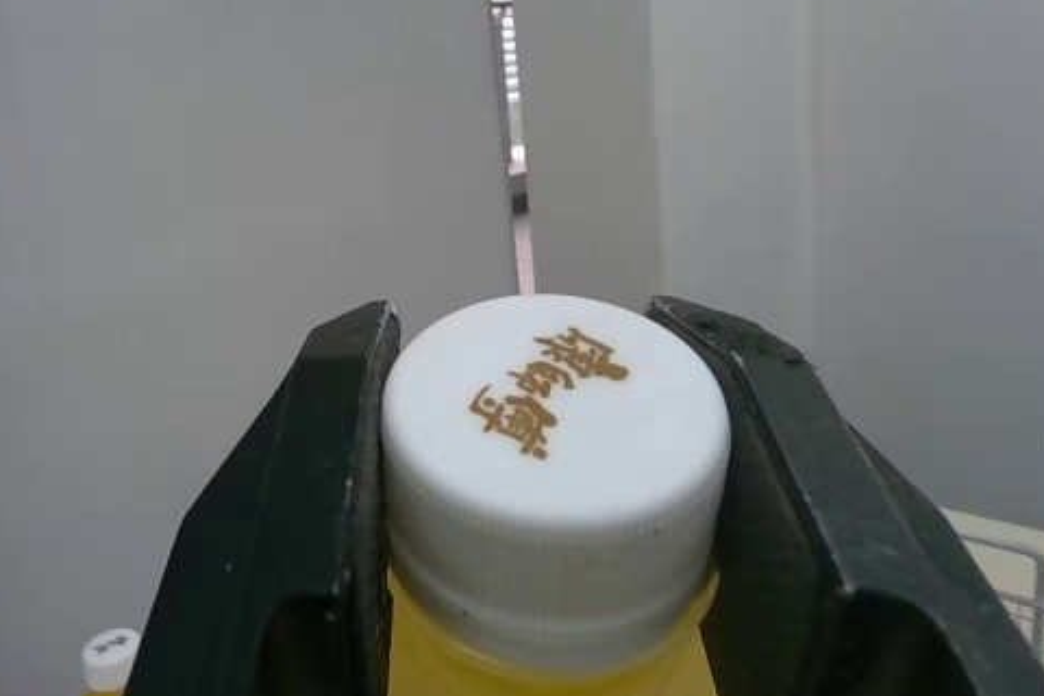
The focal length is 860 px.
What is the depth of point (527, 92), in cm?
101.4
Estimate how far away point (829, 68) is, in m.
0.966
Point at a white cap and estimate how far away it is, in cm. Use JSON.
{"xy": [560, 431], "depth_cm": 7.3}
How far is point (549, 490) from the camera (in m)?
0.068
